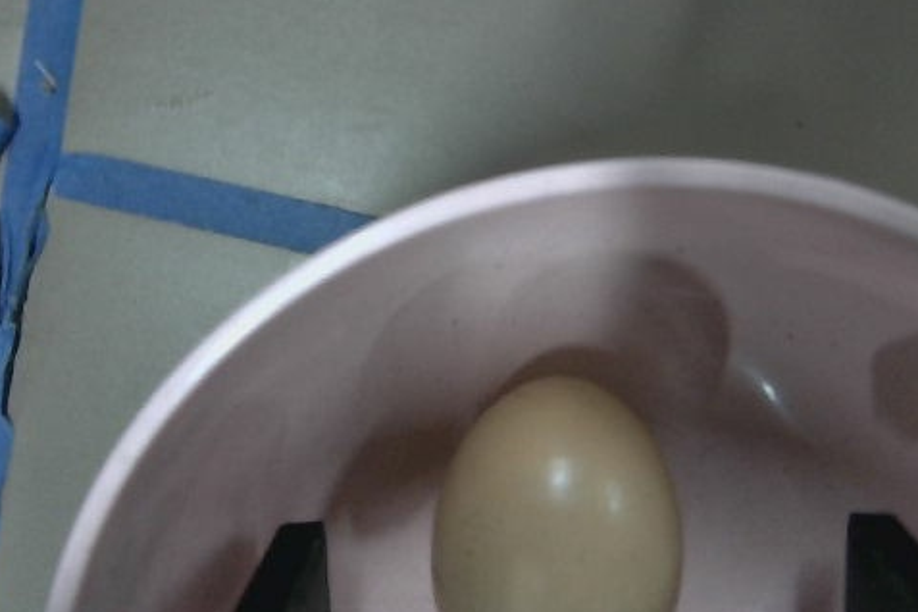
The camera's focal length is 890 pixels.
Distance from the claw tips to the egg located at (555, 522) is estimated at 2.1 centimeters.
